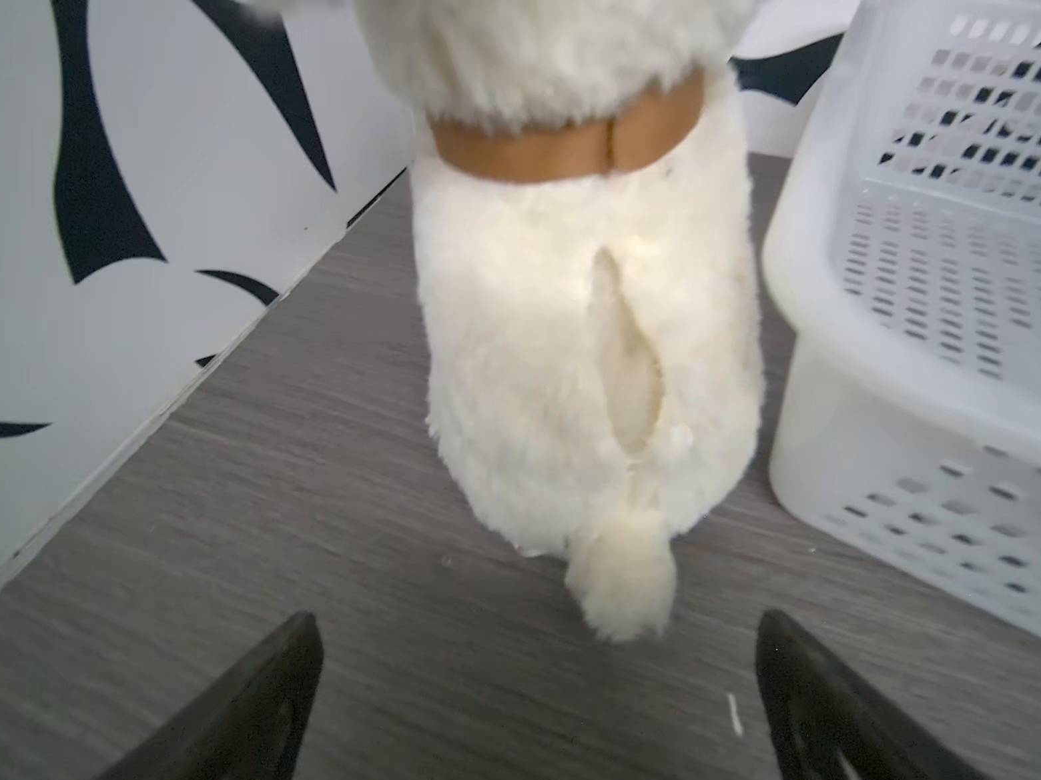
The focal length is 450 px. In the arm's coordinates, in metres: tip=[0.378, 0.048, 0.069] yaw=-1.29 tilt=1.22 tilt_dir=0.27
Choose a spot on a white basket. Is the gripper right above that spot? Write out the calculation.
White basket: at (964, 237)
Going straight down, the gripper lands at: (524, 693)
Offset right in the picture ≈ 0.275 m
Offset up in the picture ≈ 0.225 m
Picture right, in the arm's axes = (cos(yaw), sin(yaw)) = (cos(-1.29), sin(-1.29)) = (0.277, -0.961)
Picture up, in the arm's axes = (-sin(yaw), cos(yaw)) = (0.961, 0.277)
Move = offset right * picture right + offset up * picture up = 0.275 * (0.277, -0.961) + 0.225 * (0.961, 0.277) = (0.292, -0.202) m
Target = tip + move = (0.378, 0.048) + (0.292, -0.202) = (0.670, -0.154) m
Distance to move = sqrt(0.292^2 + (-0.202)^2) = 0.355 m
Lined up (within 0.02 m)? 0.355 >= 0.02, so no
